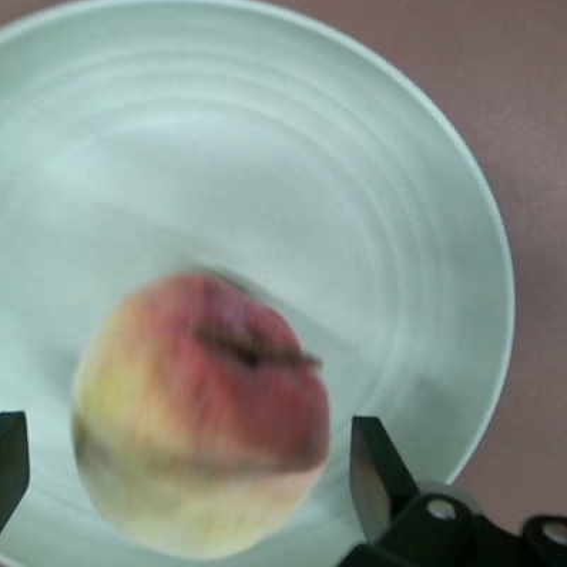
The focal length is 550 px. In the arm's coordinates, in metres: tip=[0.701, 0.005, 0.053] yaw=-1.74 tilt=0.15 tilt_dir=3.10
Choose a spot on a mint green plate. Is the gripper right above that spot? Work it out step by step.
Mint green plate: pixel (130, 138)
Going straight down, the gripper lands at: (193, 427)
Gap right in the image ~ -0.020 m
Gap up in the image ~ 0.081 m
Image right, in the arm's axes = (cos(yaw), sin(yaw)) = (cos(-1.74), sin(-1.74)) = (-0.168, -0.986)
Image up, in the arm's axes = (-sin(yaw), cos(yaw)) = (0.986, -0.168)
Move = gap right * image right + gap up * image up = -0.020 * (-0.168, -0.986) + 0.081 * (0.986, -0.168) = (0.083, 0.006) m
Goal = tip + move = (0.701, 0.005) + (0.083, 0.006) = (0.784, 0.011) m
Distance to move = sqrt(0.083**2 + 0.006**2) = 0.083 m
Lined up (within 0.02 m)? 0.083 >= 0.02, so no
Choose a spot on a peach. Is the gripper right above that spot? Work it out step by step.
Peach: pixel (200, 396)
Going straight down, the gripper lands at: (193, 427)
Gap right in the image ~ 0.003 m
Gap up in the image ~ 0.018 m
Image right, in the arm's axes = (cos(yaw), sin(yaw)) = (cos(-1.74), sin(-1.74)) = (-0.168, -0.986)
Image up, in the arm's axes = (-sin(yaw), cos(yaw)) = (0.986, -0.168)
Move = gap right * image right + gap up * image up = 0.003 * (-0.168, -0.986) + 0.018 * (0.986, -0.168) = (0.017, -0.006) m
Goal = tip + move = (0.701, 0.005) + (0.017, -0.006) = (0.718, -0.001) m
Distance to move = sqrt(0.017**2 + (-0.006)**2) = 0.018 m
Lined up (within 0.02 m)? 0.018 < 0.02, so yes
